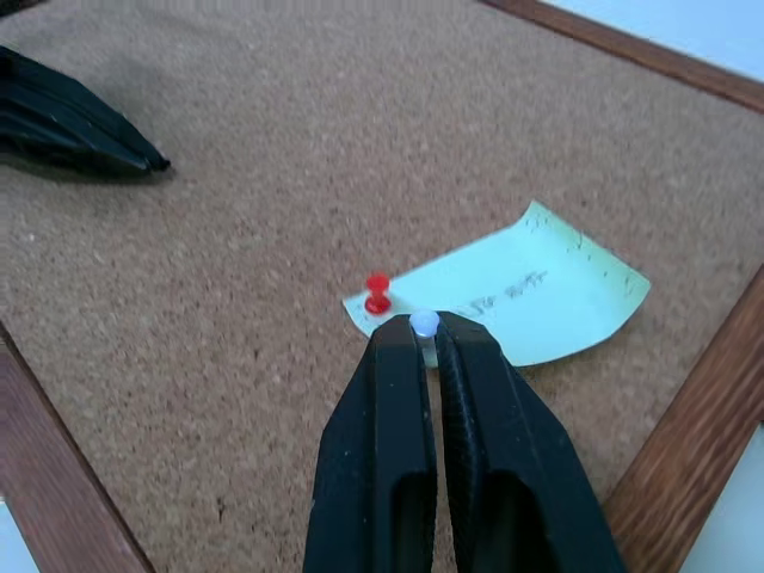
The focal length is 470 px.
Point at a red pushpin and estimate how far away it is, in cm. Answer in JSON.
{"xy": [377, 283], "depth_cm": 13.7}
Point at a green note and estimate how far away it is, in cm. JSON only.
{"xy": [547, 291], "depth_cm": 14.3}
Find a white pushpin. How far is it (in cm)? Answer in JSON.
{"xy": [425, 321], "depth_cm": 10.2}
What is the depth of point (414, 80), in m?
0.207
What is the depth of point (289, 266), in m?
0.152
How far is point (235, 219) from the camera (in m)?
0.164
